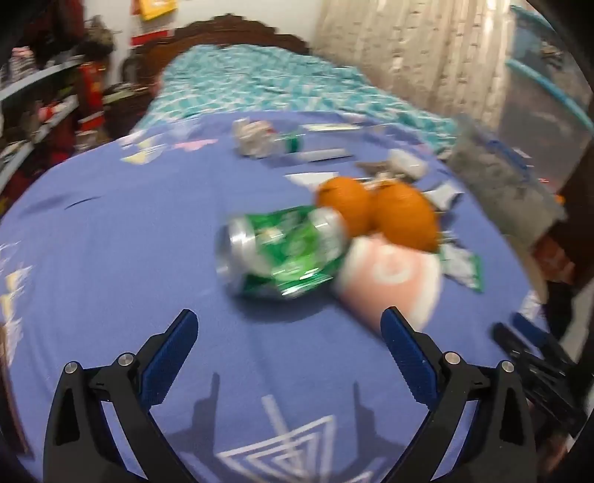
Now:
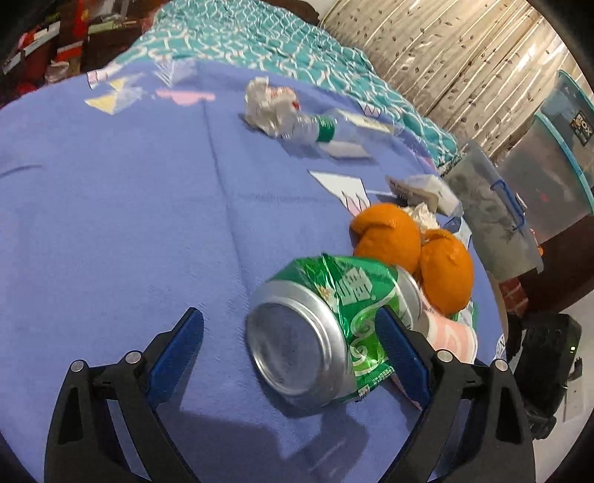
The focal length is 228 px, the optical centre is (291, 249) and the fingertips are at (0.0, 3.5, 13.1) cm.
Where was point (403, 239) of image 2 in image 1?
[342, 193]
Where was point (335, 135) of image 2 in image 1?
[306, 144]
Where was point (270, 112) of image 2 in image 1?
[251, 141]
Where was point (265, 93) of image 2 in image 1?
[244, 129]
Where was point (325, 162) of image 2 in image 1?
[302, 167]
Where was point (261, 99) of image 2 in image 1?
[241, 133]
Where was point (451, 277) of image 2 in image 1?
[400, 215]
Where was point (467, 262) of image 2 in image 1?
[417, 201]
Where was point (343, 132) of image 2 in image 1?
[313, 140]
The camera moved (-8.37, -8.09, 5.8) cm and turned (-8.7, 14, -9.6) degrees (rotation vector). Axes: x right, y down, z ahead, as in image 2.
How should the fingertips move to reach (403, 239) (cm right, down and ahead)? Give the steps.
Same point in image 1: (342, 193)
Lens distortion: too large to triangulate
Depth ≈ 17.9 cm
Right of the camera ≈ 9.6 cm
Down from the camera ≈ -0.9 cm
Offset = (right, down, depth) - fingertips = (9.6, -0.9, 17.9) - (0.0, 3.5, 13.1) = (9.6, -4.4, 4.8) cm
Would closing now pinch that exact spot? no
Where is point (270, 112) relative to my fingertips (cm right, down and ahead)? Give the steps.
Same point in image 1: (251, 141)
Lens distortion: significant, but it mostly cancels in the depth
Without the rotation = (251, 141) rotated by (8.7, -14, 9.6) degrees = (209, 74)
Parallax in x = 209 - 270 = -61 px
Pixels from centre = 209 - 291 = -82 px
Depth = (focal length × move right - pixels from centre × move ahead) / parallax = (228 × (-8.37) - (-82) × 5.8) / (-61) = (-1908.36 - (-475.6)) / (-61) = -1432.76 / (-61) = 23.5 cm
Right of the camera ≈ -2.4 cm
Down from the camera ≈ -16.3 cm
Offset = (right, down, depth) - fingertips = (-2.4, -16.3, 23.5) - (0.0, 3.5, 13.1) = (-2.4, -19.8, 10.4) cm
Would closing now pinch that exact spot? no
